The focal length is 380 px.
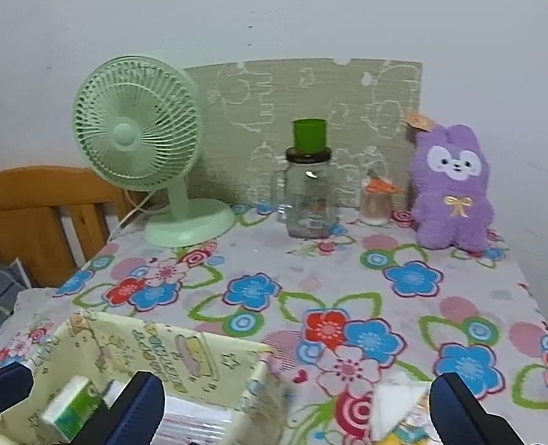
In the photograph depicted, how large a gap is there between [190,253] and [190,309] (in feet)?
0.495

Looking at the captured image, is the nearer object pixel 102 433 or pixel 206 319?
pixel 102 433

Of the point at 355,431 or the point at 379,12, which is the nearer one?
the point at 355,431

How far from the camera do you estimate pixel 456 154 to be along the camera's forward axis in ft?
1.827

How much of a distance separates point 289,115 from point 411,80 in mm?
228

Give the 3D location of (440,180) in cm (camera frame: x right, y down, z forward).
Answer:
(25.6, -7.0, 54.5)

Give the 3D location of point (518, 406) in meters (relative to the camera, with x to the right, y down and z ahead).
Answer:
(0.236, 0.170, 0.273)

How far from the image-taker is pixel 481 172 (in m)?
0.542

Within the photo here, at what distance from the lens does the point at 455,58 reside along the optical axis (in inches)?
21.87

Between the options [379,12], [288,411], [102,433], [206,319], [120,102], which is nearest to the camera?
[102,433]

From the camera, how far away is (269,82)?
2.151 ft

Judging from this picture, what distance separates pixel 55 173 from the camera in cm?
79.9

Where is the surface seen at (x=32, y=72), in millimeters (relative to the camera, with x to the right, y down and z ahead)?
(-587, -387, 732)

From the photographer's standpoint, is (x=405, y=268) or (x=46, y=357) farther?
(x=405, y=268)

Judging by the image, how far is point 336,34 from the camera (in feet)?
1.940

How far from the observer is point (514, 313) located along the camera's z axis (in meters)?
0.395

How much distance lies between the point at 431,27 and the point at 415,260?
15.80 inches

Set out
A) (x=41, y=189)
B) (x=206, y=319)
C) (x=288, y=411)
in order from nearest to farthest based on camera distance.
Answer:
(x=288, y=411) < (x=206, y=319) < (x=41, y=189)

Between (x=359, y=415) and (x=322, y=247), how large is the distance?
31.1 cm

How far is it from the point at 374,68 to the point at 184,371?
0.560m

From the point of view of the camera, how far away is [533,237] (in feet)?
2.107

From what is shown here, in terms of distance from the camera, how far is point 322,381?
1.117 feet

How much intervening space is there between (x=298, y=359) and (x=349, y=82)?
1.568 feet
